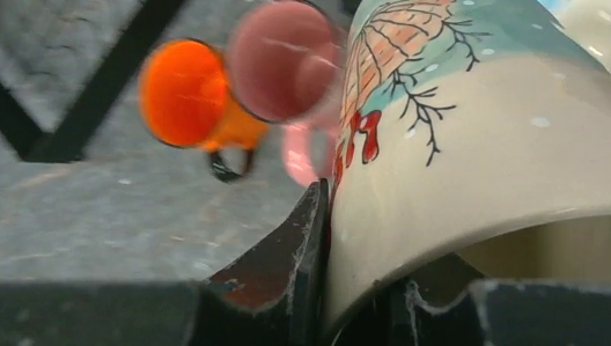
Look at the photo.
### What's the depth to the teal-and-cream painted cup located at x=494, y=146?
I'd estimate 3.3 in.

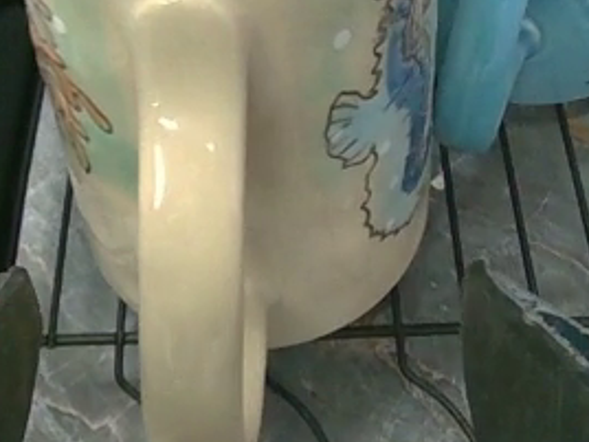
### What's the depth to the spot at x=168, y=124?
I'd estimate 5.9 in.

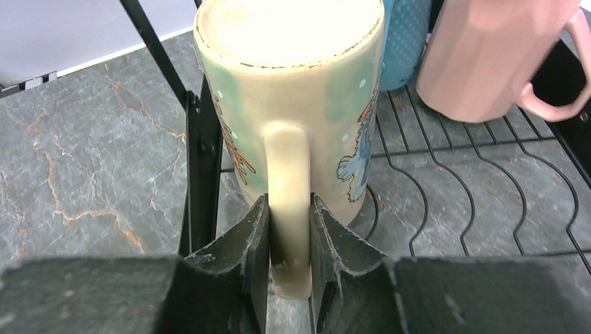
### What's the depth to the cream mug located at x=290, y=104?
I'd estimate 4.3 in.

